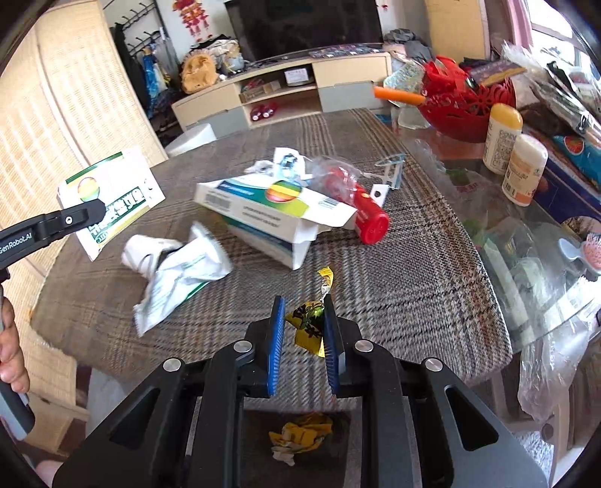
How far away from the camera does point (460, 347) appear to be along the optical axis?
12.9cm

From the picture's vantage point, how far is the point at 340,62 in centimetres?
103.1

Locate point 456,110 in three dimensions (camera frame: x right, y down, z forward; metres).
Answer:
(0.233, -0.203, 0.240)

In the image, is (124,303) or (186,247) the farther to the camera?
(124,303)

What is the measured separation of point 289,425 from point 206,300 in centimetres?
14.0

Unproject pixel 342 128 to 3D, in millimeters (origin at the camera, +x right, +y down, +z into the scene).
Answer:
(80, -222, 387)

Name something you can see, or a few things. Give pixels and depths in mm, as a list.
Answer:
- open white box [271, 210]: 190 mm
- yellow candy wrapper [308, 323]: 104 mm
- white crumpled bag [177, 270]: 206 mm
- red bottle [364, 210]: 192 mm

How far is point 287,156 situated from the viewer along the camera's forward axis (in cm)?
23.0

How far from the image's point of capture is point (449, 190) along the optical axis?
0.358 metres

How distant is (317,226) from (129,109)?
1268 mm

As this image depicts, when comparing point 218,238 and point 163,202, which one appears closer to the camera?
point 218,238

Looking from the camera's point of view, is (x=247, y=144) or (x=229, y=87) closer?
(x=247, y=144)

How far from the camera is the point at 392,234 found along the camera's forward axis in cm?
21.1

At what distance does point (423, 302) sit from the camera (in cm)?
16.1

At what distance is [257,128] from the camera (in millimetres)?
484

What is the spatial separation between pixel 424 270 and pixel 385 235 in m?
0.052

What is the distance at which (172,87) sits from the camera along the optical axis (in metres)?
1.390

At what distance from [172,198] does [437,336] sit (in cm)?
43.0
